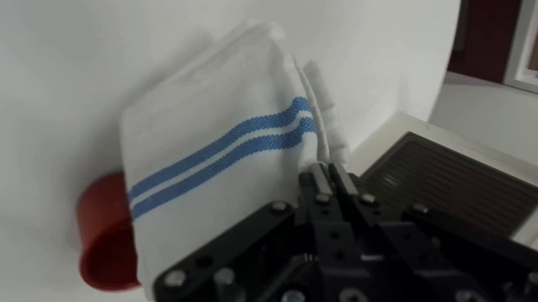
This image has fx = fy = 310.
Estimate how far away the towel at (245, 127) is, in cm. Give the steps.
Real span ≈ 13.8 cm
Opposite edges: (130, 207), (321, 76)
Span in the image = sqrt((321 - 130)^2 + (207 - 76)^2) = 232 px
Distance = focal length * real span / span in the image = 310 * 13.8 / 232 = 18.4 cm
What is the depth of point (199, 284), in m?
0.082
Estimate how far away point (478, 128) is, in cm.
80.7
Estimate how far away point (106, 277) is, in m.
0.283
